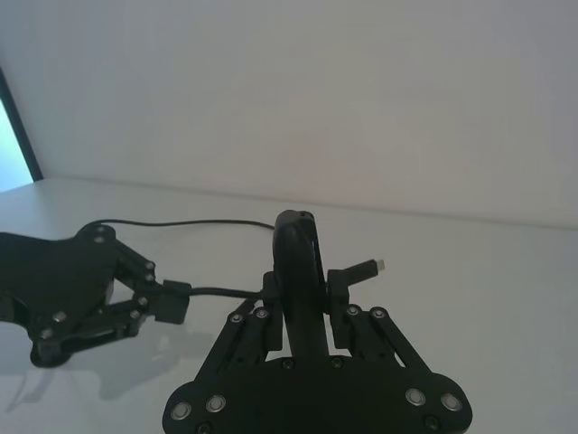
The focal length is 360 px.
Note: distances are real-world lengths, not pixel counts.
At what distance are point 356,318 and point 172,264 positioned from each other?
32.1 centimetres

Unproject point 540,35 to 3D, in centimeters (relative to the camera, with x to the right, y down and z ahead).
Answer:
(27.4, -19.9, 38.5)

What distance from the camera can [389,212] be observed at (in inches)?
21.51

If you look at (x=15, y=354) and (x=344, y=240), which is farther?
(x=344, y=240)

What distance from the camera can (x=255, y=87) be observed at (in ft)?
1.671

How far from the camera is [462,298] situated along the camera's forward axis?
0.347 meters

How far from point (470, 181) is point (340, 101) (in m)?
0.209

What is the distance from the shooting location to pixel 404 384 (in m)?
0.104

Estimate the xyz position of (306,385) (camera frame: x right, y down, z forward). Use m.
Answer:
(0.005, 0.050, 0.105)

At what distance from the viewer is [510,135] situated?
443mm

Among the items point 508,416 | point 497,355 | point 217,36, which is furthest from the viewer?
point 217,36

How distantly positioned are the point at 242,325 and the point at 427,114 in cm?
41.1

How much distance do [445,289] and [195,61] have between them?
17.84 inches

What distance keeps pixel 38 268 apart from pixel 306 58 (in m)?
0.398

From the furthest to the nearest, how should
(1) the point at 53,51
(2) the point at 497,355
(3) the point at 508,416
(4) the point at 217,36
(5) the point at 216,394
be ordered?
(1) the point at 53,51 → (4) the point at 217,36 → (2) the point at 497,355 → (3) the point at 508,416 → (5) the point at 216,394

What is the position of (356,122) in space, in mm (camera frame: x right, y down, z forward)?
(91, -131, 490)

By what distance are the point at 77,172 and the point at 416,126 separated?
2.145 feet

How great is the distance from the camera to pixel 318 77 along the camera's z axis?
47.6 centimetres

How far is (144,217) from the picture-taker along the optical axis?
54.0 cm

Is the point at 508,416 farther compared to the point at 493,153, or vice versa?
the point at 493,153

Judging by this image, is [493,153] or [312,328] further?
[493,153]

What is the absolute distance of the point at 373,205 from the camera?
55.1cm

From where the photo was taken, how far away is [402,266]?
39.8cm
